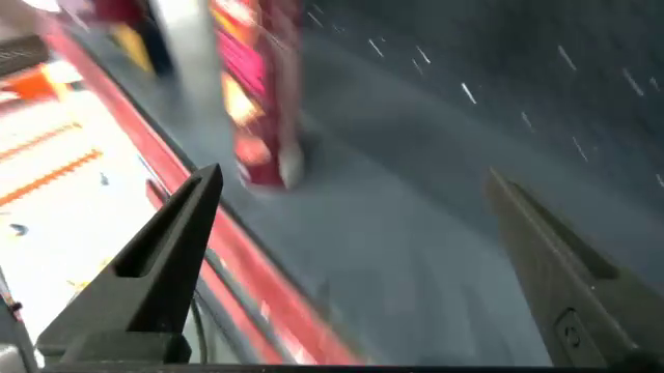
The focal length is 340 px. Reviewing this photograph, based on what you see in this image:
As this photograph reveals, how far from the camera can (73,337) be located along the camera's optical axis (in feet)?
0.20

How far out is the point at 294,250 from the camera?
28.6cm

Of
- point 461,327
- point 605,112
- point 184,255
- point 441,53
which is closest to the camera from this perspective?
point 184,255

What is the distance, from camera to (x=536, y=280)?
9.3 cm

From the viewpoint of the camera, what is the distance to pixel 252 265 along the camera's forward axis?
0.29 metres

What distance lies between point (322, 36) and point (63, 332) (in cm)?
52.5

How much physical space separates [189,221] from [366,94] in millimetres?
375

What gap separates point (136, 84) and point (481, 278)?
1.473 feet

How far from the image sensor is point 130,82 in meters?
0.43

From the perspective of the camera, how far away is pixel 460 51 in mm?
375

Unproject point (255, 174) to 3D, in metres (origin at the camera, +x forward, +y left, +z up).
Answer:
(0.300, 0.066, 0.011)

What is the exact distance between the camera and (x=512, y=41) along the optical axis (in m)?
0.34

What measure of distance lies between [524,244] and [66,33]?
0.66 metres

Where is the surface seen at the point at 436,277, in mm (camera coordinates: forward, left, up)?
(278, -85, -74)

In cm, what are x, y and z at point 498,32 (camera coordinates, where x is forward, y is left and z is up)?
(34.1, -16.8, 15.6)

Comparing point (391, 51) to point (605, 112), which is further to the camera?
point (391, 51)

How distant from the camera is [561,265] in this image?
81 mm

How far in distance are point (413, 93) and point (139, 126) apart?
0.33 meters

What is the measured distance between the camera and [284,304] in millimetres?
271

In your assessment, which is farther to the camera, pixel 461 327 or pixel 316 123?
pixel 316 123

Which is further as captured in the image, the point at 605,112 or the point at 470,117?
the point at 470,117

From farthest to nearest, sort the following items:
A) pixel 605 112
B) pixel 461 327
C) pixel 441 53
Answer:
pixel 441 53
pixel 605 112
pixel 461 327

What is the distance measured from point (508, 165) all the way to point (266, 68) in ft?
0.93
